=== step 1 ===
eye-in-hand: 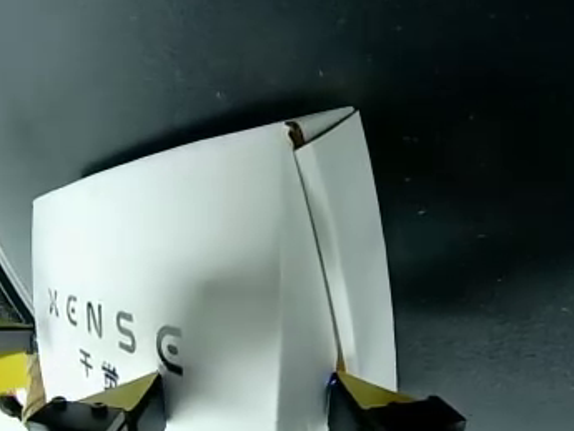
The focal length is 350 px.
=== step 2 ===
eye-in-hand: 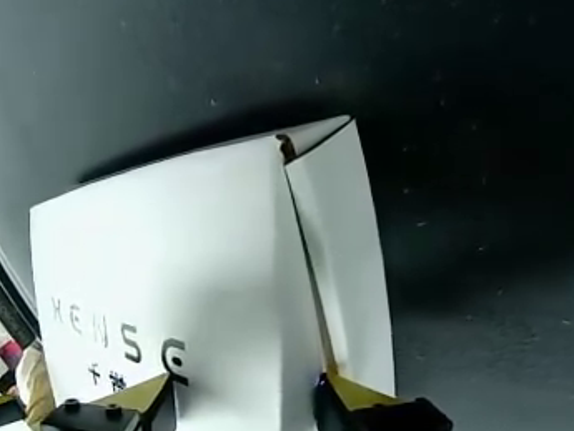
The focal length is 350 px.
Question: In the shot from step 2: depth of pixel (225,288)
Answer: 3.9 inches.

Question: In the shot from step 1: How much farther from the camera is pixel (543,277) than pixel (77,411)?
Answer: 1.2 inches.

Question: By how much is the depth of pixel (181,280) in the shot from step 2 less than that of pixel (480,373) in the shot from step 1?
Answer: 0.8 inches.

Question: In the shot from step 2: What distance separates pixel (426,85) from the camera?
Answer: 3.5 inches.

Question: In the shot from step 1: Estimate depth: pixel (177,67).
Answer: 5.2 inches.

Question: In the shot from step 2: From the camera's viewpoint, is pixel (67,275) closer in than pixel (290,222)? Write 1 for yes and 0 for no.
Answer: 0

